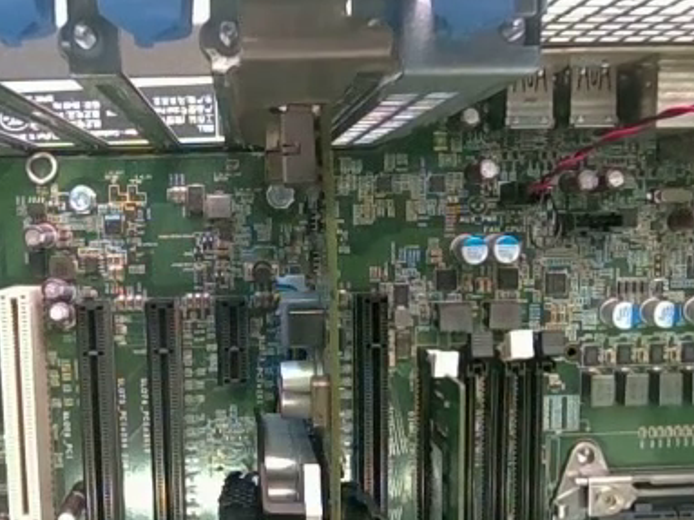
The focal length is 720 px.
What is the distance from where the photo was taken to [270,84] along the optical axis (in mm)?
117

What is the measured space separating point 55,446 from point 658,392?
18.4 centimetres

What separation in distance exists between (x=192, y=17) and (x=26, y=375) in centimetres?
13.8

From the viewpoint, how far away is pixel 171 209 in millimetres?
207

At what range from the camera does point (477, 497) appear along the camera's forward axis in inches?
8.80

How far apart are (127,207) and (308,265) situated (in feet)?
0.185

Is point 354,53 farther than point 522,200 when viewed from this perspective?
No

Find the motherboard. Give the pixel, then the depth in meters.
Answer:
(133, 256), 0.206 meters

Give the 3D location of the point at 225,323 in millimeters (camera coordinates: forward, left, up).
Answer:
(209, 36, -19)

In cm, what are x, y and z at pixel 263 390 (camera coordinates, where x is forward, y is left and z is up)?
(21.4, 2.5, -3.9)

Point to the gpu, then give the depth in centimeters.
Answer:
(290, 511), 12.1 centimeters

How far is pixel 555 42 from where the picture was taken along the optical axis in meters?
0.185

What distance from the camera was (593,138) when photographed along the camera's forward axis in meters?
0.222

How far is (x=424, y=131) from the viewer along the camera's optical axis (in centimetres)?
21.6

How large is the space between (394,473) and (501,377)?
44 millimetres

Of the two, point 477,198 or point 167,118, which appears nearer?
point 167,118

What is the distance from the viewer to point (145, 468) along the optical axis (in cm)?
20.9

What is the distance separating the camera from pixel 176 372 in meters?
0.209

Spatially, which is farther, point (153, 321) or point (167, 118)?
point (153, 321)
